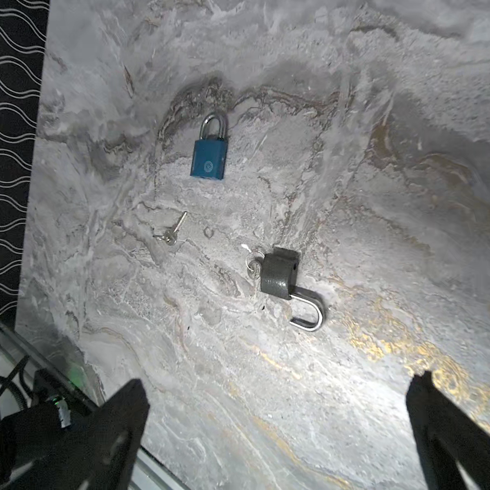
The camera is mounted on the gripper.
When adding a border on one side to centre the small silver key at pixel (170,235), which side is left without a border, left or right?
right
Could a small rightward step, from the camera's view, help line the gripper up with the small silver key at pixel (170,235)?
no
